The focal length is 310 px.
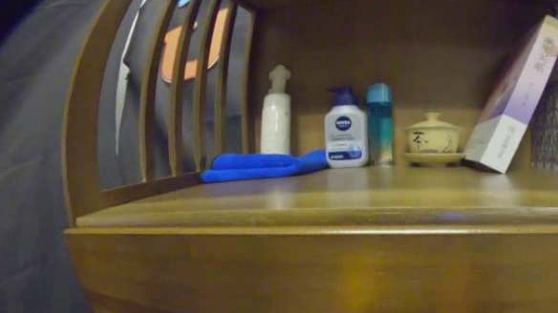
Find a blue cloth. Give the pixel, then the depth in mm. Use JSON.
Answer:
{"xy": [261, 165], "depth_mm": 381}

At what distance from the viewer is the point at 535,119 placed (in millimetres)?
335

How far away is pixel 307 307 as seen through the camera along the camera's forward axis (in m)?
0.119

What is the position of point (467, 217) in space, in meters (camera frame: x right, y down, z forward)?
(0.071, 0.024, 0.098)

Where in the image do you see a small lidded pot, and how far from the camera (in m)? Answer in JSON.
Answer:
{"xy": [433, 137], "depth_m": 0.356}

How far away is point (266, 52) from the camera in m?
0.547

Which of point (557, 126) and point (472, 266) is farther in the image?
point (557, 126)

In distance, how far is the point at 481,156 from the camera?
10.37 inches

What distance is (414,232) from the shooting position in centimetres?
10.3

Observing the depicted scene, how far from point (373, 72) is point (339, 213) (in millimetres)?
410

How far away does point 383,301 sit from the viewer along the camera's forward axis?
0.105 m

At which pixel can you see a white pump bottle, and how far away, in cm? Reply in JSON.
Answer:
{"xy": [274, 114], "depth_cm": 47.8}

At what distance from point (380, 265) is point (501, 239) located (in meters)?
0.049

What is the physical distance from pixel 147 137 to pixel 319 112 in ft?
0.929

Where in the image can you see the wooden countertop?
(409,191)

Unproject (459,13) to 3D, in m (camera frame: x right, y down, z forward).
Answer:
(0.255, -0.305, 0.408)

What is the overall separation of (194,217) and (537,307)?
0.173m

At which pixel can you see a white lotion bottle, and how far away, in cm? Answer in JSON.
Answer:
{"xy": [346, 130], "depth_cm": 44.0}

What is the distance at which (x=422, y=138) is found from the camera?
14.30 inches

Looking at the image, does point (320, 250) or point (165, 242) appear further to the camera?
point (165, 242)

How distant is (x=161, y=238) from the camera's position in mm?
156

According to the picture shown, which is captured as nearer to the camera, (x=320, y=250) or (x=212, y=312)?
(x=320, y=250)
